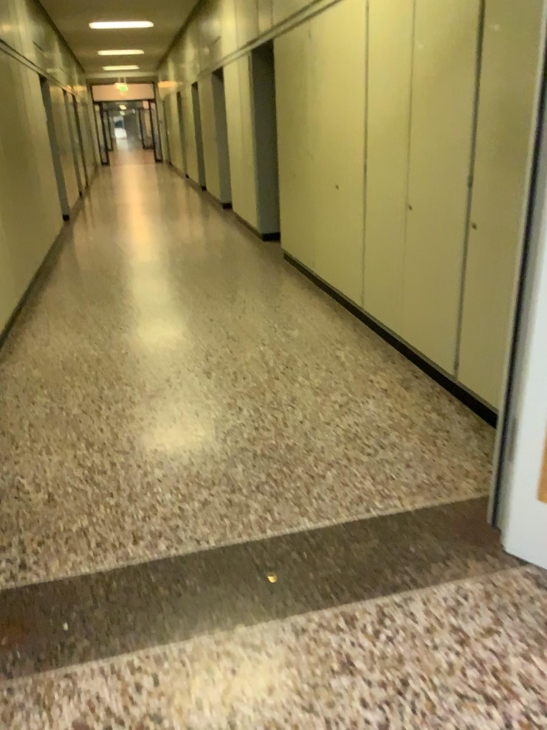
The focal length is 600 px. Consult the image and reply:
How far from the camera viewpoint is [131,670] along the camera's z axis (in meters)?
1.76

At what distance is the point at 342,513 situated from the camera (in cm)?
242

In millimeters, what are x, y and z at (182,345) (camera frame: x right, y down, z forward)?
(-649, -86, 4340)

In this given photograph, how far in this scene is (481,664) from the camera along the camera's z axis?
1.72 metres

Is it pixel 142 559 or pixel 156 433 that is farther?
pixel 156 433

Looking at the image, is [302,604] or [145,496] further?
[145,496]

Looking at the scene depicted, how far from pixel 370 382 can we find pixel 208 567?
1.76 metres

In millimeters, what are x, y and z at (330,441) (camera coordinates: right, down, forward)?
(286, 417, 2955)

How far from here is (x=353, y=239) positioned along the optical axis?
444 cm

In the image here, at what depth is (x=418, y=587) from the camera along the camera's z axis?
2012mm

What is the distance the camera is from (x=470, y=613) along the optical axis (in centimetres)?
190

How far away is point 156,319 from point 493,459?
3.13m

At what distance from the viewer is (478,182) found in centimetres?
275

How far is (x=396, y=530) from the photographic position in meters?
2.30

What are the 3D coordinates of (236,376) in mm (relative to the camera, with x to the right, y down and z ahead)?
(-225, 122, 3771)

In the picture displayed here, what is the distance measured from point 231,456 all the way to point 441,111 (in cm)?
199

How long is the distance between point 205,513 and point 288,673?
33.4 inches

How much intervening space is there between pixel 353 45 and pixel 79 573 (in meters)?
3.55

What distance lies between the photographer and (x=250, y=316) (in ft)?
15.9

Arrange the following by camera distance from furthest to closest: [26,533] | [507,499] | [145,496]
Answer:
[145,496], [26,533], [507,499]

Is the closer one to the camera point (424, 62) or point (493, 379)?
point (493, 379)

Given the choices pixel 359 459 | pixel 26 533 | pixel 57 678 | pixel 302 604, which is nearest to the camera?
pixel 57 678

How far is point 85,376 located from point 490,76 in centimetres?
285
